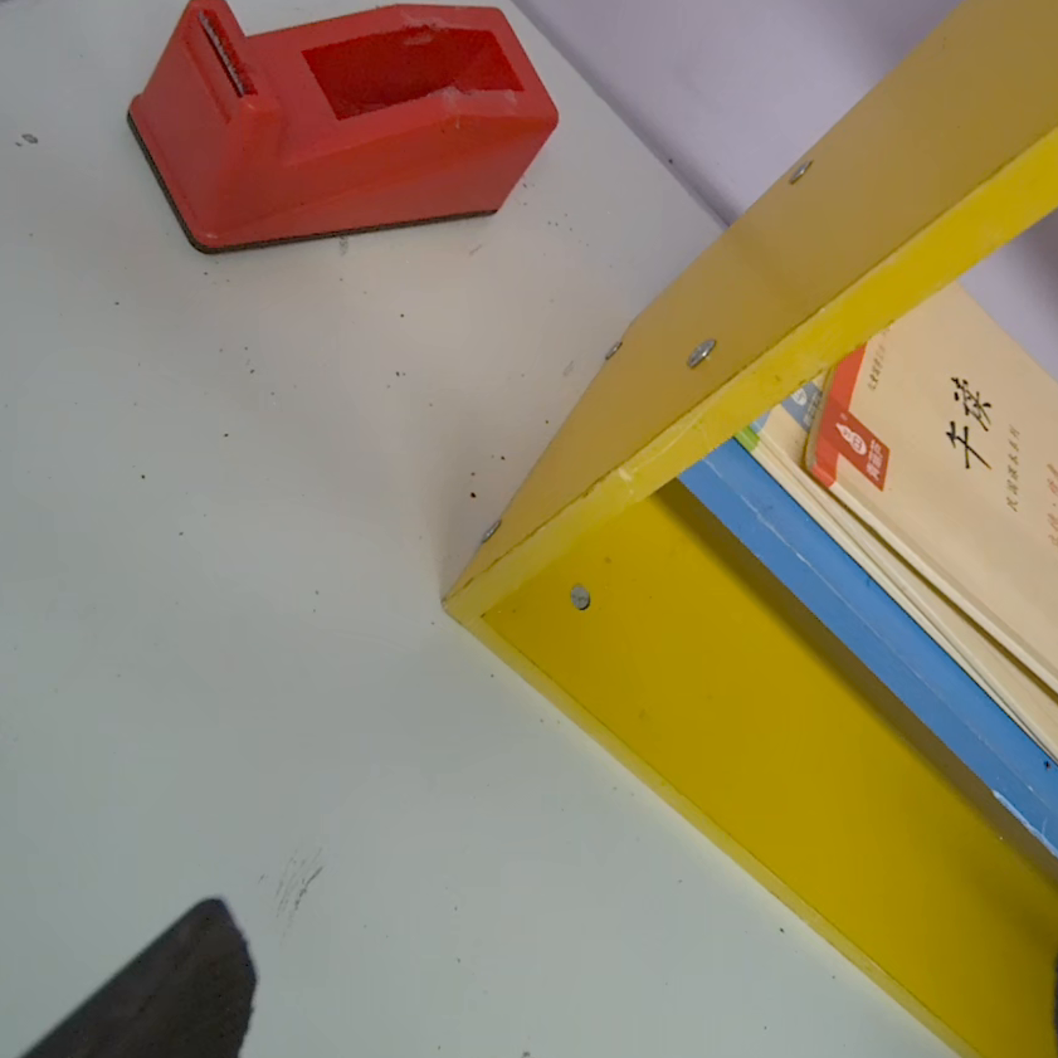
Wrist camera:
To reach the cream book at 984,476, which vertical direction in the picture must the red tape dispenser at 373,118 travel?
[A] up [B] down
B
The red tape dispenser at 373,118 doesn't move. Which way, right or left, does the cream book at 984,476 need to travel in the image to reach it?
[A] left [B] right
A
